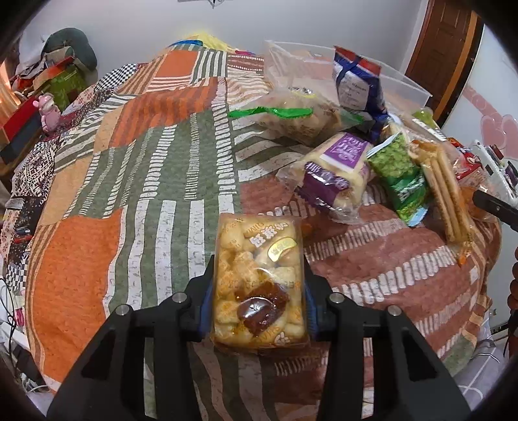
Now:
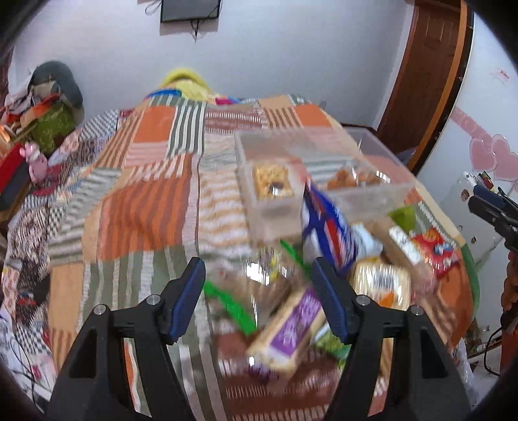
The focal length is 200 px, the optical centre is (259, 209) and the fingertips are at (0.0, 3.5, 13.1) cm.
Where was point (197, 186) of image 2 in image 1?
[224, 87]
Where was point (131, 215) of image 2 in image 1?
[156, 101]
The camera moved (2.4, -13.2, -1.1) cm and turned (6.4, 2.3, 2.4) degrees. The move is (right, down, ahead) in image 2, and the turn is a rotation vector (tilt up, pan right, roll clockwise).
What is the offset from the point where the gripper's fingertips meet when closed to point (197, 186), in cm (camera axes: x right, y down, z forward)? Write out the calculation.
In image 1: (224, 87)
Lens distortion: too large to triangulate
Estimated depth ≈ 31.6 cm
Right of the camera ≈ -10.2 cm
Down from the camera ≈ -3.7 cm
Offset = (right, down, depth) - fingertips = (-10.2, -3.7, 31.6) - (0.0, 3.5, 13.1) = (-10.2, -7.2, 18.5) cm
Between the fingers? no
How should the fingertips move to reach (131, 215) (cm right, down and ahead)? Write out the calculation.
In image 1: (156, 101)
Lens distortion: too large to triangulate
Estimated depth ≈ 25.3 cm
Right of the camera ≈ -19.1 cm
Down from the camera ≈ 0.9 cm
Offset = (right, down, depth) - fingertips = (-19.1, 0.9, 25.3) - (0.0, 3.5, 13.1) = (-19.1, -2.6, 12.2) cm
Between the fingers? no
